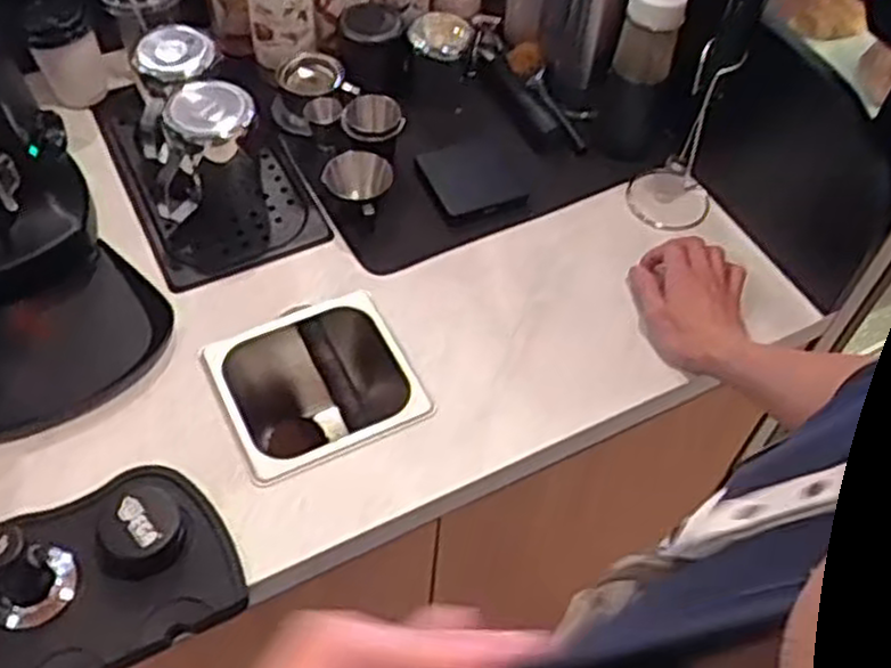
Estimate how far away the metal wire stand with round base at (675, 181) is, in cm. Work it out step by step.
Opposite edges: (746, 52), (627, 207)
Physical size ≈ 19.4 cm
Size in the image = √((746 - 627)² + (207 - 52)²) = 195 px
Focal length ≈ 890 px
Distance = focal length · physical size / size in the image = 890 · 19.4 / 195 = 88.5 cm
